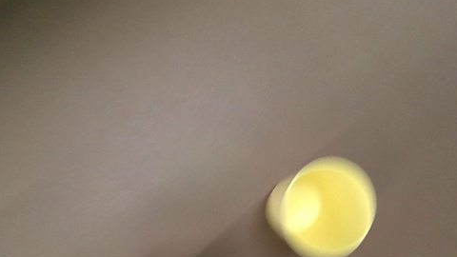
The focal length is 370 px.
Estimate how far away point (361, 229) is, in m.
0.312
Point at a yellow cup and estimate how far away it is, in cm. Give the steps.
Pixel: (322, 209)
Endpoints: (295, 175), (359, 243)
Span in pixels = sqrt((359 - 295)^2 + (243 - 175)^2) = 93 px
Real span: about 8.7 cm
Depth = focal length * real span / span in pixels = 370 * 8.7 / 93 = 34.6 cm
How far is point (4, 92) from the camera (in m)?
0.358
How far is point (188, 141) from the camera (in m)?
0.374
